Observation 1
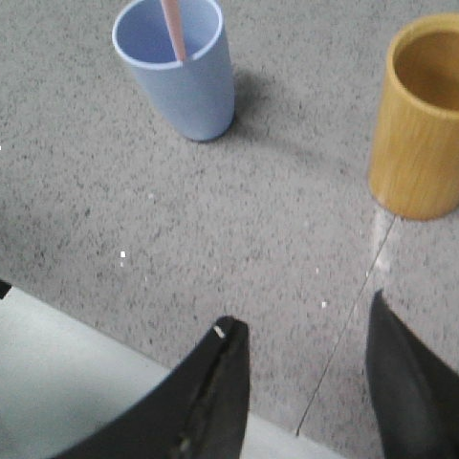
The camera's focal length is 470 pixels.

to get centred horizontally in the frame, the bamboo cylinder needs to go left.
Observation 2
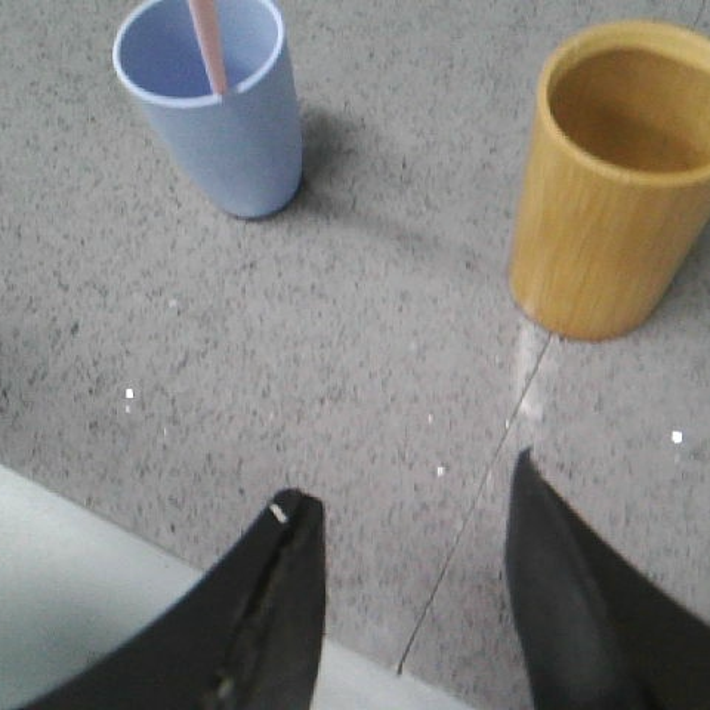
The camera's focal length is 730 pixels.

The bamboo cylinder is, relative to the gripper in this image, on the right.
